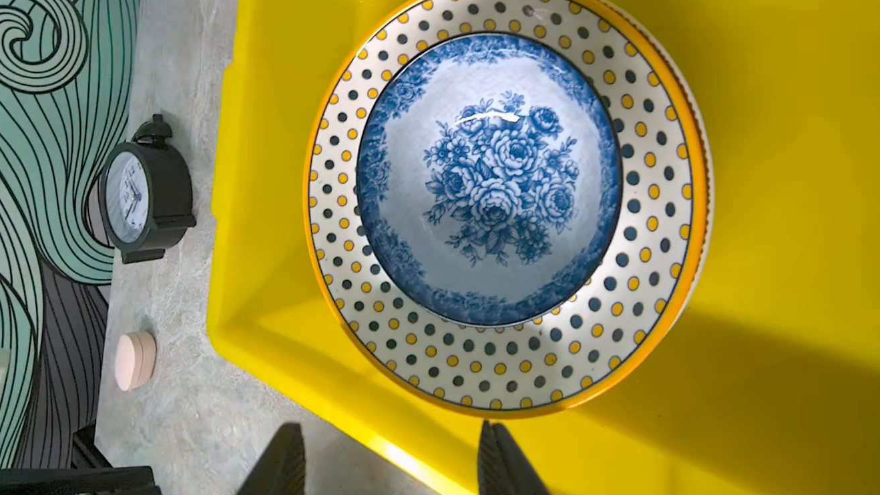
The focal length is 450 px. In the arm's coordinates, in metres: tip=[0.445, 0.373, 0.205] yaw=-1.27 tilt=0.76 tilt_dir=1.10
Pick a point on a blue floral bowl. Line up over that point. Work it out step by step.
Blue floral bowl: pixel (487, 161)
Going straight down, the gripper lands at: (561, 305)
Error right in the picture ≈ -0.031 m
Error up in the picture ≈ 0.068 m
Picture right, in the arm's axes = (cos(yaw), sin(yaw)) = (cos(-1.27), sin(-1.27)) = (0.296, -0.955)
Picture up, in the arm's axes = (-sin(yaw), cos(yaw)) = (0.955, 0.296)
Move = error right * picture right + error up * picture up = -0.031 * (0.296, -0.955) + 0.068 * (0.955, 0.296) = (0.056, 0.050) m
New position = tip + move = (0.445, 0.373) + (0.056, 0.050) = (0.501, 0.423) m
Length of the move = sqrt(0.056^2 + 0.050^2) = 0.075 m
Lined up before the move (within 0.02 m)? 0.075 >= 0.02, so no
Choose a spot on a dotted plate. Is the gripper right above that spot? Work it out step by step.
Dotted plate: pixel (541, 365)
Going straight down, the gripper lands at: (561, 305)
Error right in the picture ≈ -0.007 m
Error up in the picture ≈ -0.026 m
Picture right, in the arm's axes = (cos(yaw), sin(yaw)) = (cos(-1.27), sin(-1.27)) = (0.296, -0.955)
Picture up, in the arm's axes = (-sin(yaw), cos(yaw)) = (0.955, 0.296)
Move = error right * picture right + error up * picture up = -0.007 * (0.296, -0.955) + (-0.026) * (0.955, 0.296) = (-0.027, -0.001) m
New position = tip + move = (0.445, 0.373) + (-0.027, -0.001) = (0.418, 0.372) m
Length of the move = sqrt((-0.027)^2 + (-0.001)^2) = 0.027 m
Lined up (within 0.02 m)? 0.027 >= 0.02, so no
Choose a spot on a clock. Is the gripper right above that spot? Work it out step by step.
Clock: pixel (145, 190)
Going straight down, the gripper lands at: (561, 305)
Error right in the picture ≈ -0.389 m
Error up in the picture ≈ 0.062 m
Picture right, in the arm's axes = (cos(yaw), sin(yaw)) = (cos(-1.27), sin(-1.27)) = (0.296, -0.955)
Picture up, in the arm's axes = (-sin(yaw), cos(yaw)) = (0.955, 0.296)
Move = error right * picture right + error up * picture up = -0.389 * (0.296, -0.955) + 0.062 * (0.955, 0.296) = (-0.056, 0.390) m
New position = tip + move = (0.445, 0.373) + (-0.056, 0.390) = (0.389, 0.763) m
Length of the move = sqrt((-0.056)^2 + 0.390^2) = 0.394 m
Lined up (within 0.02 m)? 0.394 >= 0.02, so no
